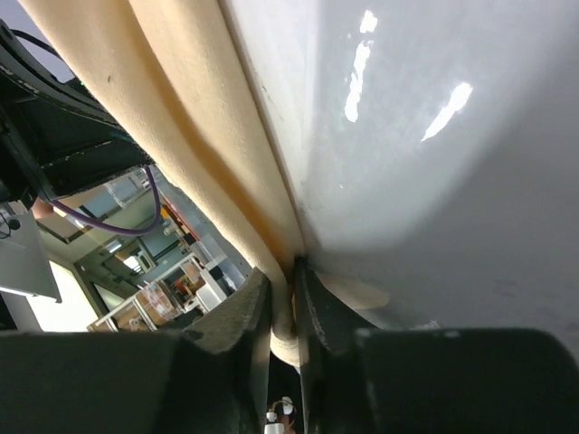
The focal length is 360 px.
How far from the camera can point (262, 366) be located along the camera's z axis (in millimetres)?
98

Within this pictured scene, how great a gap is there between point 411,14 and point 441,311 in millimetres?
60

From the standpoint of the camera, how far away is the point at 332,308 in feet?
0.304

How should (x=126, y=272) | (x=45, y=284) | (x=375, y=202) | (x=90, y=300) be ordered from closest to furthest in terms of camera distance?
(x=375, y=202) < (x=45, y=284) < (x=90, y=300) < (x=126, y=272)

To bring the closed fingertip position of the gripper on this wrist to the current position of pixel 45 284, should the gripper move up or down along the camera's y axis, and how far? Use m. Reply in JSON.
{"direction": "down", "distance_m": 0.136}

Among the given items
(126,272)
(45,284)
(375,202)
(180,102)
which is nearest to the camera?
(375,202)

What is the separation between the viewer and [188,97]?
3.60 inches

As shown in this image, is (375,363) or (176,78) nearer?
(375,363)

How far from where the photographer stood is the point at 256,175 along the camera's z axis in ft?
0.332

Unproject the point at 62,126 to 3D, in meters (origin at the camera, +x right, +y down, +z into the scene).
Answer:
(-0.139, -0.057, 0.216)

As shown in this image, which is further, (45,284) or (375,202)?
(45,284)

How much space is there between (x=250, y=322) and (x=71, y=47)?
0.269 feet

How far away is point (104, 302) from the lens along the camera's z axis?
429.0 centimetres

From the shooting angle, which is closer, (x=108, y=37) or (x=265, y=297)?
(x=108, y=37)

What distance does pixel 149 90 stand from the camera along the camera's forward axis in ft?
0.307

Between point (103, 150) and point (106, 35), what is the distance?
6.49 inches

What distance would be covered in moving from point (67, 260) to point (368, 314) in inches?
217.97

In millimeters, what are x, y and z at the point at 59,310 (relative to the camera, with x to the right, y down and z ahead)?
(-2402, 974, 3680)

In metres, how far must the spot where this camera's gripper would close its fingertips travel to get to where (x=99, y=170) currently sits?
0.163

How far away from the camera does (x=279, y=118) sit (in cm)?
8.3

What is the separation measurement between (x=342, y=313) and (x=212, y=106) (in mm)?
62

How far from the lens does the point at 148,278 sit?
450.6cm

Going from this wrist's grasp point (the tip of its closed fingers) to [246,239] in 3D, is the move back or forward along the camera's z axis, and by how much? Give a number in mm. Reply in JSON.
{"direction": "back", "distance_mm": 33}

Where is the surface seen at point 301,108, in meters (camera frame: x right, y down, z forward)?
(0.003, -0.022, 0.072)

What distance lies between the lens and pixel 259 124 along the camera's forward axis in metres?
0.091

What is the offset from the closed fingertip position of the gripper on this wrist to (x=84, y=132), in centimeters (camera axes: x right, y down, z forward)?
(-12.7, -7.5, 7.4)

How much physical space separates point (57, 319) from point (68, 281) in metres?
0.671
